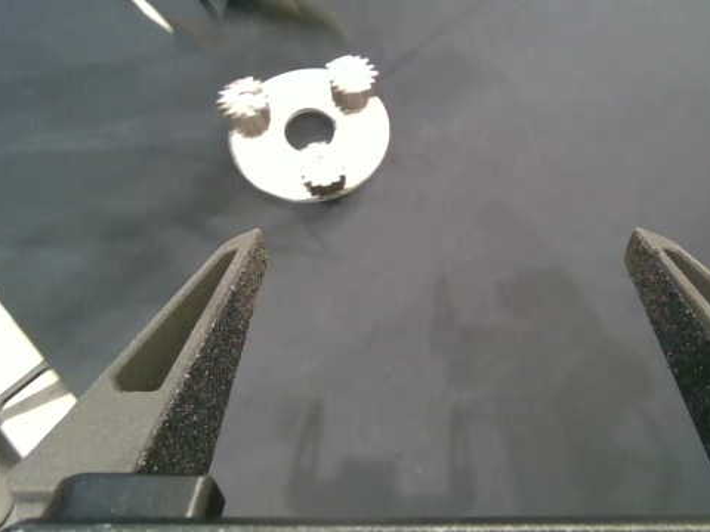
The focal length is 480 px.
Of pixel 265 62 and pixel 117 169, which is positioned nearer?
pixel 117 169

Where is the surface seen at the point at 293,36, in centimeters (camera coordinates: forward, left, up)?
(48.9, 6.0, 23.1)

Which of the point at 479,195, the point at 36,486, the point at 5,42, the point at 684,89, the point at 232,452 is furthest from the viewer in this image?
the point at 5,42

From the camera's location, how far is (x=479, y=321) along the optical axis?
37.7 centimetres

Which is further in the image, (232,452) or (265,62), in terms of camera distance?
(265,62)

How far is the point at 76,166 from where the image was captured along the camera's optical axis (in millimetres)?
449

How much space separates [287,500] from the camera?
0.342m

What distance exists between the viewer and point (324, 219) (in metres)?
0.415

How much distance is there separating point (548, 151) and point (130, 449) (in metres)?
0.434

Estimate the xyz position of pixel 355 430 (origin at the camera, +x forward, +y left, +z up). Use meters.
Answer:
(0.355, -0.001, -0.122)

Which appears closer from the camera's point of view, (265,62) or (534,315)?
(534,315)

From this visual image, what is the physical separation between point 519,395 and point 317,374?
15.6 cm

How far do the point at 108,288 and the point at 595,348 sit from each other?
1.288 ft

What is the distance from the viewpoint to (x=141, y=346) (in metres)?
0.089

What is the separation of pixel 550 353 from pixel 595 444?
0.238 feet

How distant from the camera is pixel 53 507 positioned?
0.219 feet

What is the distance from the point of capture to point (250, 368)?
0.376 m

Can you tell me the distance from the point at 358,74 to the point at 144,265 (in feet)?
0.799

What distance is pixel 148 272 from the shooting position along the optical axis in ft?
1.339

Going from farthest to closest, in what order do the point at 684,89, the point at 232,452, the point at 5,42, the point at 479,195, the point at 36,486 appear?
the point at 5,42 > the point at 684,89 > the point at 479,195 > the point at 232,452 > the point at 36,486

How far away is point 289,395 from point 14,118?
0.366m

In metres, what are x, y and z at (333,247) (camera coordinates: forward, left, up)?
(0.406, 0.017, 0.015)

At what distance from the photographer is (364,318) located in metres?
0.384
